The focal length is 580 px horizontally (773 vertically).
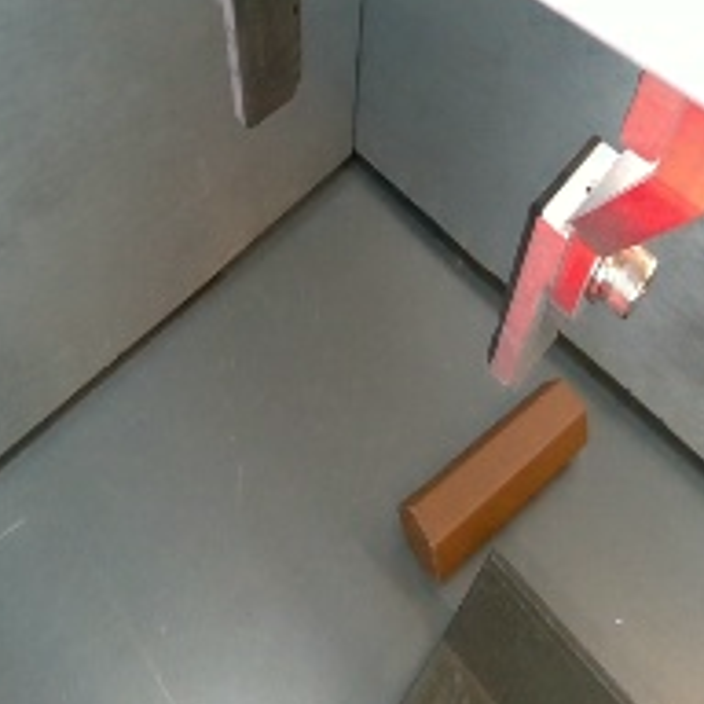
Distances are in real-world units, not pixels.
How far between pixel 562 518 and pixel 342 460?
0.116m

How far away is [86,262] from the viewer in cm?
31.5

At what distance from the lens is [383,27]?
393mm

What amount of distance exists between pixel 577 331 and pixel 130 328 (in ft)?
0.851

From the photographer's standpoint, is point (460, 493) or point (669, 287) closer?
point (460, 493)

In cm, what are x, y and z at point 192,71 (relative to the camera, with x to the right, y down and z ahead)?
(-9.6, -12.7, 33.8)

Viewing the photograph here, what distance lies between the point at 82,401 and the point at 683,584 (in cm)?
32.5

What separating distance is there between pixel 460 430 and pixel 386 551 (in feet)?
0.221

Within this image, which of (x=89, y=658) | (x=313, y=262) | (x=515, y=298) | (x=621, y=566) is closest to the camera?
(x=515, y=298)

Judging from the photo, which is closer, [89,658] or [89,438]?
[89,658]

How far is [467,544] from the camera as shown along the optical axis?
0.897 ft

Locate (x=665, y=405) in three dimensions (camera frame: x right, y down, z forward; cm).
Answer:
(16.9, 2.1, 31.2)

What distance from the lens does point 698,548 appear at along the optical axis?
0.967ft

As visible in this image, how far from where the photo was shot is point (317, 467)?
1.017ft

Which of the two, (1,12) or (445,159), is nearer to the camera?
(1,12)

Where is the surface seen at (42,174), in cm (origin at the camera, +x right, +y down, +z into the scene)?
(-16.6, -7.2, 30.0)

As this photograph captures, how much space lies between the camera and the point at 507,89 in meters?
0.352

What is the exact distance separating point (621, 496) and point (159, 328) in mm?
270

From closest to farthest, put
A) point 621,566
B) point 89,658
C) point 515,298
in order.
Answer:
point 515,298, point 89,658, point 621,566

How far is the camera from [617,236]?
101 millimetres

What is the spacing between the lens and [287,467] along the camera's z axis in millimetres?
309

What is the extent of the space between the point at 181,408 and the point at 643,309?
26.0cm

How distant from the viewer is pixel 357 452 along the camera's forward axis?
1.030ft
